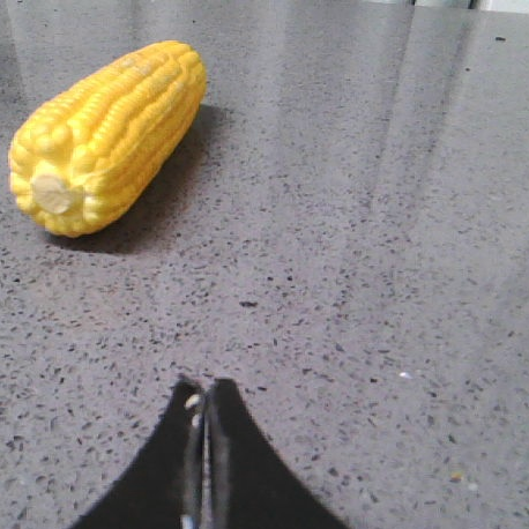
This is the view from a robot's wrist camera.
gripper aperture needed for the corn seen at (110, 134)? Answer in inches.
2.0
